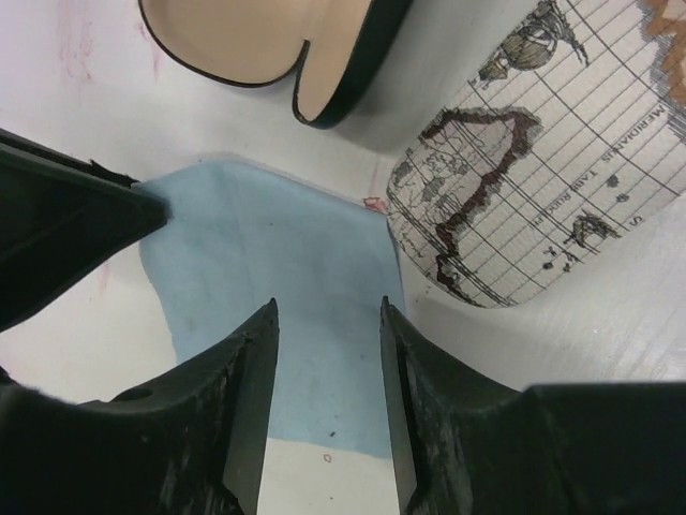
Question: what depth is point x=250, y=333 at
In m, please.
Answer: 0.115

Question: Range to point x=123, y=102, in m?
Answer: 0.221

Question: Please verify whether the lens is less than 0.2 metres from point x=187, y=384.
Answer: Yes

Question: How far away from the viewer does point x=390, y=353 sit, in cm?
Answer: 11.6

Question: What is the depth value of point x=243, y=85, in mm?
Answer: 162

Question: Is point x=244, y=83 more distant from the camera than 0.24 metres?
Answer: No

